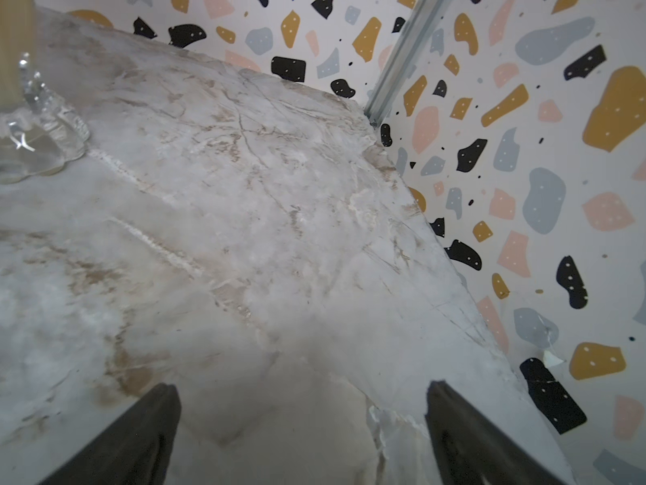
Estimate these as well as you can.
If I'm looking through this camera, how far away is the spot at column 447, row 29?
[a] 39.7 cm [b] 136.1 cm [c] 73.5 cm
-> [a]
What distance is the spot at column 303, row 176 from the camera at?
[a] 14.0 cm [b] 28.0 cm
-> [b]
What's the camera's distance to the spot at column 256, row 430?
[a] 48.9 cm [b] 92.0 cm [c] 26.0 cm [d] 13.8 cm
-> [d]
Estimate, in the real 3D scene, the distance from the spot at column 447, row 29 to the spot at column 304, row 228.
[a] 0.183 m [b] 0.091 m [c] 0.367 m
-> [c]
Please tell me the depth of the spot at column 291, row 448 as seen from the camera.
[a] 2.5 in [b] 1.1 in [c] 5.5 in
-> [c]
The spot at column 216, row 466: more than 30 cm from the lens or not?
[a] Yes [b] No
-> [b]
